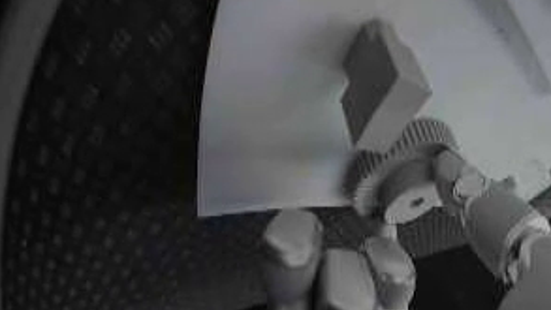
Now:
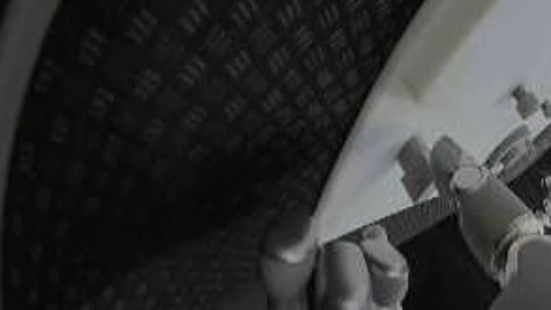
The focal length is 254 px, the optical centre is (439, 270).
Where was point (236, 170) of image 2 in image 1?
moved
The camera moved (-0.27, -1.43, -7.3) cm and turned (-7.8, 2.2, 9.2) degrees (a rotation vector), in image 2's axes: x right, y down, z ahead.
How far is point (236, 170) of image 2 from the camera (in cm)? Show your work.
Match in image 1: it moved, so can't triangulate
Depth by eye ≈ 7.1 cm
